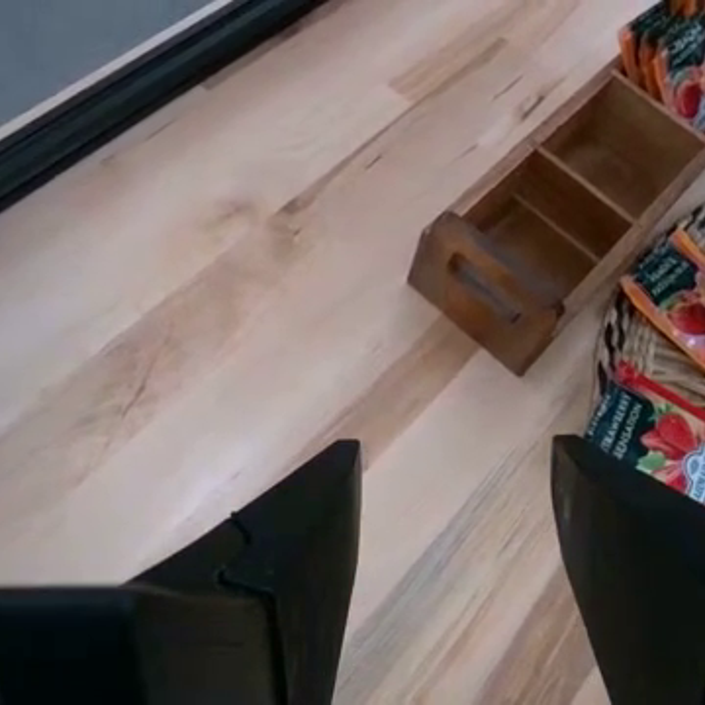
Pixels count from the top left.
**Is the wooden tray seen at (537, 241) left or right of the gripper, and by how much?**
Right: 6 cm.

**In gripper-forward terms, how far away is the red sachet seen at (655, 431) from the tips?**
18 cm.

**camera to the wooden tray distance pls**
35 cm.

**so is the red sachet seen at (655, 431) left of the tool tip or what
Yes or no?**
No.

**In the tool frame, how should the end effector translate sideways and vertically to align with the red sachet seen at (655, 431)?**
Right: 11 cm, then down: 8 cm.

